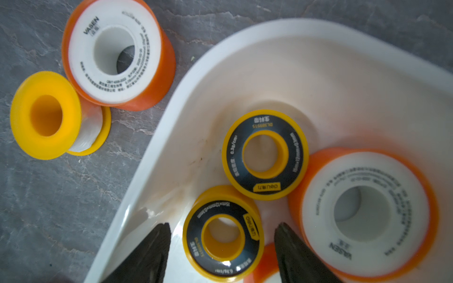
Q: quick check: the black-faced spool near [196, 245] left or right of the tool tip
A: left
